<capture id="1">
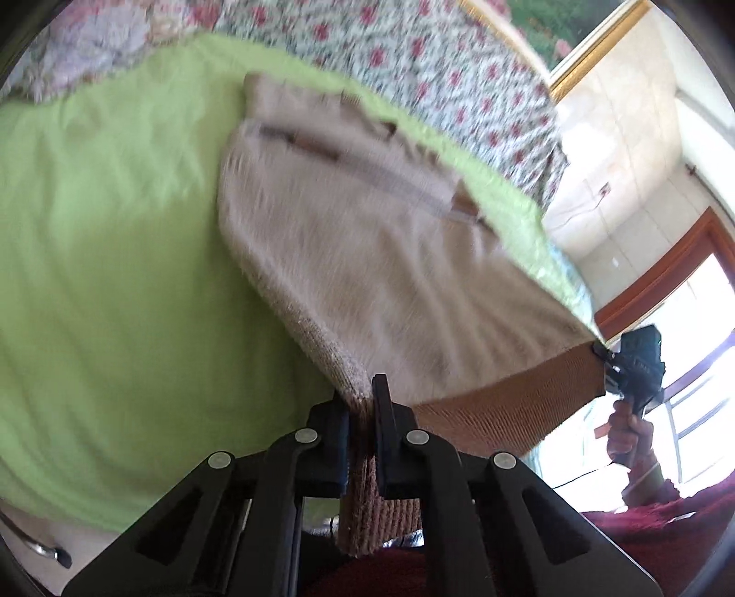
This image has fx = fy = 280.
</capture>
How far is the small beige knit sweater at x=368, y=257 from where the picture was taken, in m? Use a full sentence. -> The camera is 0.282 m from the small beige knit sweater at x=368, y=257.
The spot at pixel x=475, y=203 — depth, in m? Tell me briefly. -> It's 0.537 m away.
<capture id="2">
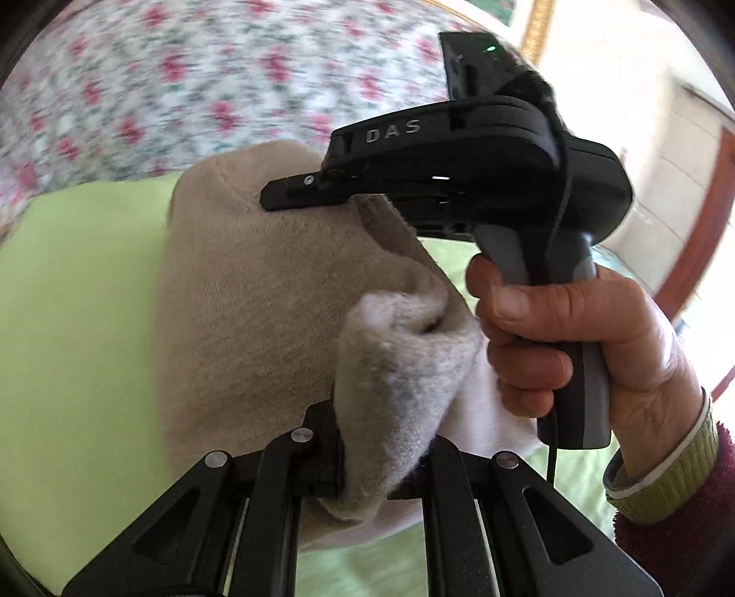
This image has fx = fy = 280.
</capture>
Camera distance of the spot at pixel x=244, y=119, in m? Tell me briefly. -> About 0.318 m.
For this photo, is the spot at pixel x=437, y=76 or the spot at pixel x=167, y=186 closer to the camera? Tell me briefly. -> That would be the spot at pixel x=167, y=186.
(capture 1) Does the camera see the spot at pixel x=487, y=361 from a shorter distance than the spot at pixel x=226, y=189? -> no
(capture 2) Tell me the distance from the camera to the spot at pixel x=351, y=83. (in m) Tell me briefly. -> Maybe 0.330 m.
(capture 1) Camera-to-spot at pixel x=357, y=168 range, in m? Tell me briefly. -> Close to 0.368 m.
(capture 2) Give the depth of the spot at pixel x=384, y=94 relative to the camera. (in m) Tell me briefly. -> Looks like 0.362 m.
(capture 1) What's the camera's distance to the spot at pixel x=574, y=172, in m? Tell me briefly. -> It's roughly 1.128 m from the lens.
